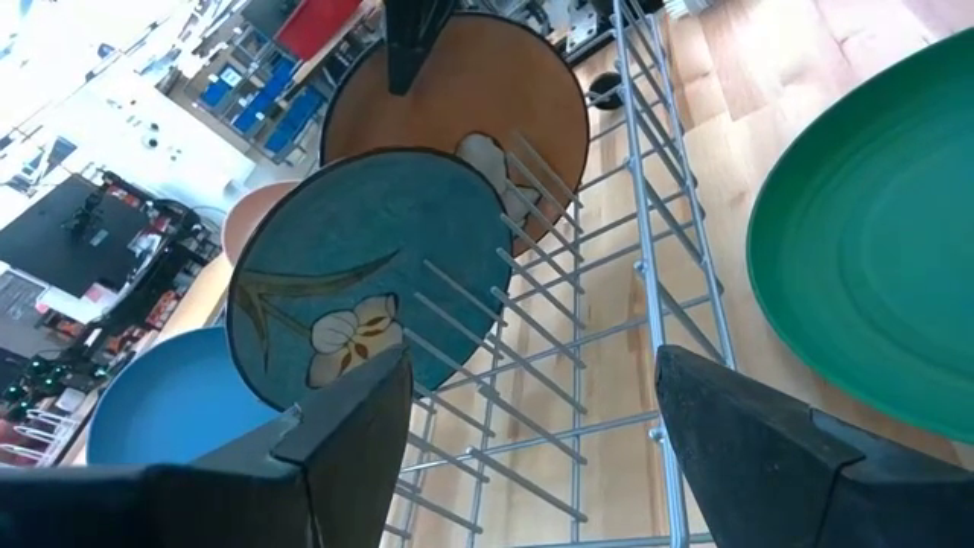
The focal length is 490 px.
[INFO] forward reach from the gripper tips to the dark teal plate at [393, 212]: 8.4 in.
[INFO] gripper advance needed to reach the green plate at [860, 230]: 7.3 in.
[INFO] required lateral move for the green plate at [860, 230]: Right.
